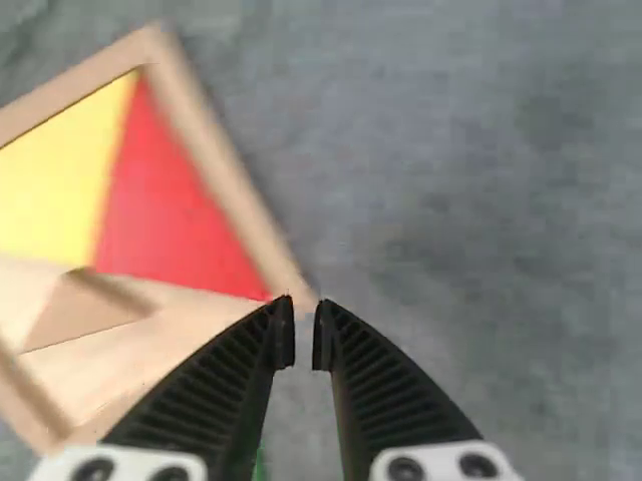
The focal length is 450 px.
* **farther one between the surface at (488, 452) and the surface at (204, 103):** surface at (204, 103)
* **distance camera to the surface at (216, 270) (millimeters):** 175
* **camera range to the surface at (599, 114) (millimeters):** 196
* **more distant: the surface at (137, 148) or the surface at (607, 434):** surface at (607, 434)
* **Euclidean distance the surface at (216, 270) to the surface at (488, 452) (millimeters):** 124
